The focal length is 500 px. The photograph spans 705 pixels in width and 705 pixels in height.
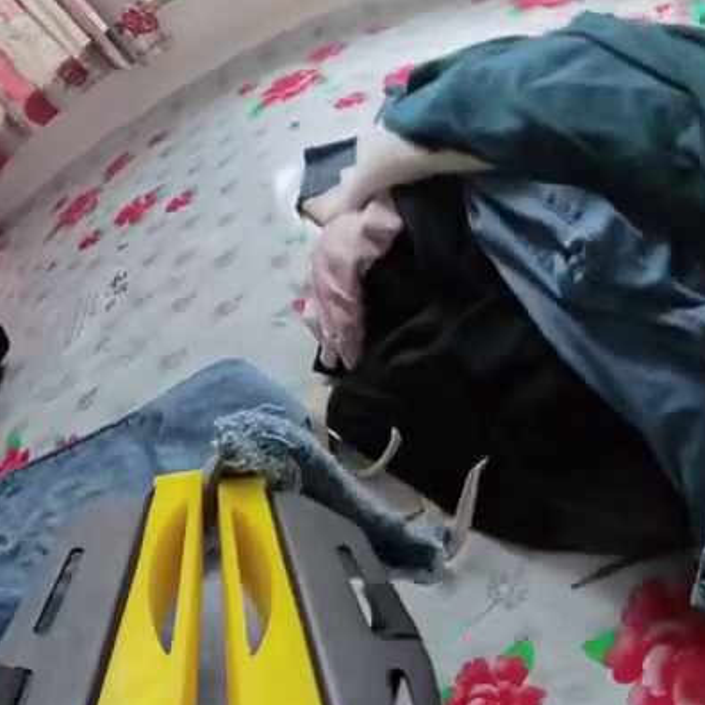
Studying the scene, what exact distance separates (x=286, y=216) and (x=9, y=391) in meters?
0.753

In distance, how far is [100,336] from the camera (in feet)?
3.168

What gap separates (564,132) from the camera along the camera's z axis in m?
0.427

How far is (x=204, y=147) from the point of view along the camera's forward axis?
1397 millimetres

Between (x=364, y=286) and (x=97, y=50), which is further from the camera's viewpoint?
(x=97, y=50)

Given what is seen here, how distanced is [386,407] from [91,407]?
0.586 m

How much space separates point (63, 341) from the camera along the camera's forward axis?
3.342 feet

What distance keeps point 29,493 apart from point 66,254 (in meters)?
0.883

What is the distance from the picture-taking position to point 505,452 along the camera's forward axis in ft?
1.490

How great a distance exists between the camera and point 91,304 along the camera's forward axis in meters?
1.078

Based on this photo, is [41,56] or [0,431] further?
[41,56]

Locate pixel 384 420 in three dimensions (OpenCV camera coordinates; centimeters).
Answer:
(3.4, 6.7, 51.9)

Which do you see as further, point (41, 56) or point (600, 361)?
point (41, 56)

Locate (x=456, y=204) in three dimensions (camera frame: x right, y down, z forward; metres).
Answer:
(0.120, -0.167, 0.575)

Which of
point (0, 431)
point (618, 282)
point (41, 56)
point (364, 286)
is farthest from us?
point (41, 56)

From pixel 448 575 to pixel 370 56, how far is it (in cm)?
142.7

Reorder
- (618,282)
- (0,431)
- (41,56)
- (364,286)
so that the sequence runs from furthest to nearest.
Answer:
(41,56) → (0,431) → (364,286) → (618,282)

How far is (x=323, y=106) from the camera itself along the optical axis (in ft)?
4.171

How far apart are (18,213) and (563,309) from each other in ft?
7.247

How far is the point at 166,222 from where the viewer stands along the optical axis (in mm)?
1177

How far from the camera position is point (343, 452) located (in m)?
0.561

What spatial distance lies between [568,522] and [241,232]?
80.1 cm

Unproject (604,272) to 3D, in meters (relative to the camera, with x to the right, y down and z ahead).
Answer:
(0.201, -0.070, 0.392)
